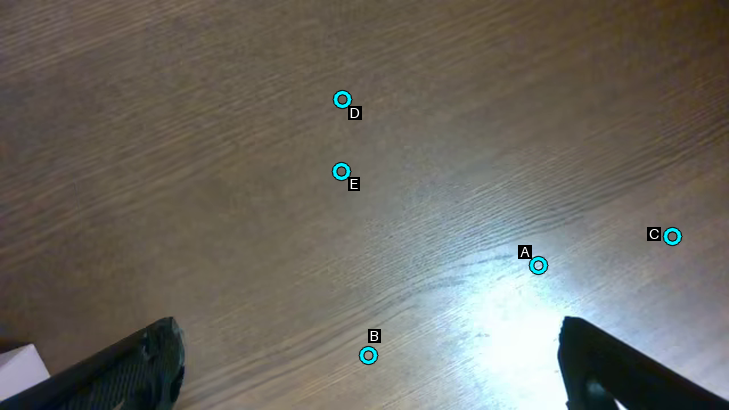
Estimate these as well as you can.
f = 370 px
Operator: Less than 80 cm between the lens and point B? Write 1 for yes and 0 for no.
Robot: 1
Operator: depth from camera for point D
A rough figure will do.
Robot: 27 cm.
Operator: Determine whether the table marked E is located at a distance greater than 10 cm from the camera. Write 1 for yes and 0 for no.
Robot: 1
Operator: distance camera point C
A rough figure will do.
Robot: 36 cm.
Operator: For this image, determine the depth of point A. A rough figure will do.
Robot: 33 cm.
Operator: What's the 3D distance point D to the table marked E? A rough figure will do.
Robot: 5 cm.
